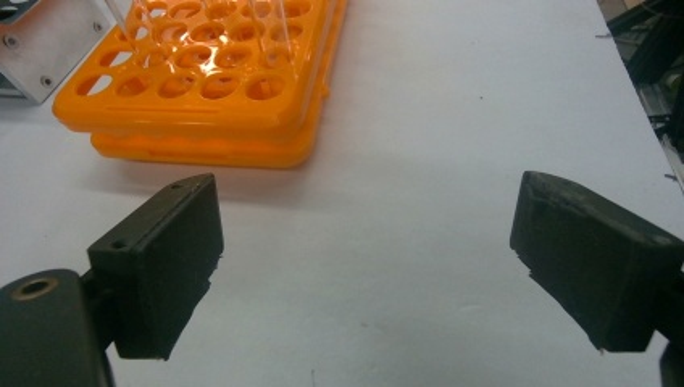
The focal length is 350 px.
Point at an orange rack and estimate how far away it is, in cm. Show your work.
Location: (205, 94)
Edges: (66, 83), (326, 83)
Span in the image = 326 - 66 = 260 px
Physical span ≈ 13.2 cm
Depth = focal length · physical span / span in the image = 350 · 13.2 / 260 = 17.8 cm
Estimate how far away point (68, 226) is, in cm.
18.6
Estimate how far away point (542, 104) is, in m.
0.209
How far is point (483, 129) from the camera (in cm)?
20.2
